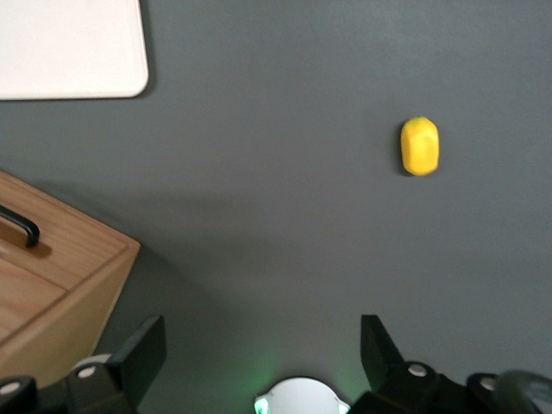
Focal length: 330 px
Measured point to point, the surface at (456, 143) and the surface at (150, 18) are 47.5 cm apart.
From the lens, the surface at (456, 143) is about 49.0 cm away.
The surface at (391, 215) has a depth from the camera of 52.9 cm.
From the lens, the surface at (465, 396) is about 9.1 cm away.
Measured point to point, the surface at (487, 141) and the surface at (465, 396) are 49.5 cm apart.
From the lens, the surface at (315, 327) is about 60.1 cm away.
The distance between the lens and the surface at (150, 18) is 46.0 cm.
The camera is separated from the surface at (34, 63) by 48.4 cm.
